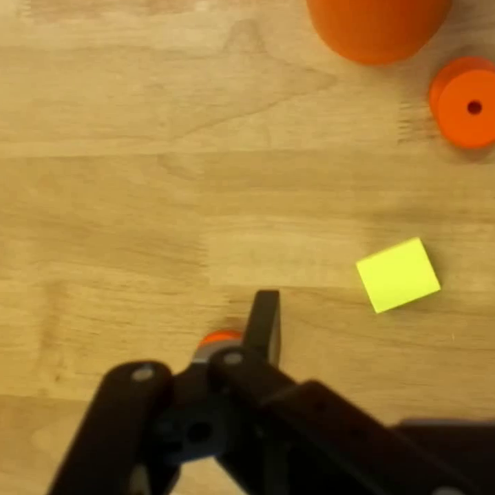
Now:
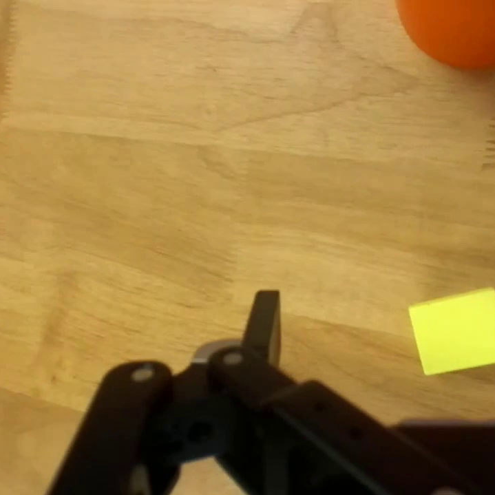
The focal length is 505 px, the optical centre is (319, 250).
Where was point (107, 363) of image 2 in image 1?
[105, 355]
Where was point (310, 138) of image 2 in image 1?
[254, 135]
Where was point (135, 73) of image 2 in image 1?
[88, 96]
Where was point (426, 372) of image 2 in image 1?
[377, 311]
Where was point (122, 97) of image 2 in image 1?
[79, 119]
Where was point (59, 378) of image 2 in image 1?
[62, 376]
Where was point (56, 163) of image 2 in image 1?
[26, 186]
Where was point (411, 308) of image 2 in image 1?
[358, 264]
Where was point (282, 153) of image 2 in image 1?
[232, 151]
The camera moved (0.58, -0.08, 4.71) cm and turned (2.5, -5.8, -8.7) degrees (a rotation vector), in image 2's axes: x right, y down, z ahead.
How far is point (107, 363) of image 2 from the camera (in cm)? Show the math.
Same point in image 1: (105, 355)
Lens distortion: small
Corrected for the turn = (105, 355) rotated by (-2.5, 5.8, 8.7) degrees = (147, 345)
Parallax in x = 147 - 107 = 40 px
Pixels from centre = 147 - 319 = -172 px
Depth = (focal length * move right - pixels from centre * move ahead) / parallax = (505 * 0.58 - (-172) * 4.71) / 40 = (292.9 - (-810.12)) / 40 = 1103.02 / 40 = 27.6 cm
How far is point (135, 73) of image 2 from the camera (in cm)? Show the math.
Same point in image 1: (88, 96)
Lens distortion: small
Corrected for the turn = (88, 96) rotated by (-2.5, 5.8, 8.7) degrees = (172, 97)
Parallax in x = 172 - 135 = 37 px
Pixels from centre = 172 - 319 = -147 px
Depth = (focal length * move right - pixels from centre * move ahead) / parallax = (505 * 0.58 - (-147) * 4.71) / 37 = (292.9 - (-692.37)) / 37 = 985.27 / 37 = 26.6 cm
